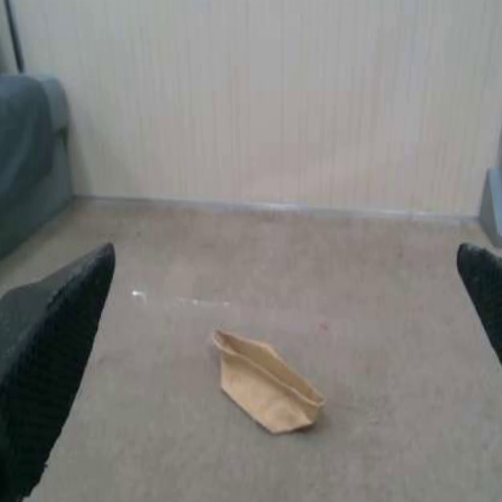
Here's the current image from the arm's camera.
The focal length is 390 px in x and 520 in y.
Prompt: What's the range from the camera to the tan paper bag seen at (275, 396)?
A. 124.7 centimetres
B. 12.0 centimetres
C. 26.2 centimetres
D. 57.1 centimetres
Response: D.

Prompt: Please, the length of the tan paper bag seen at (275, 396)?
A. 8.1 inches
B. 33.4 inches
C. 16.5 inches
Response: A.

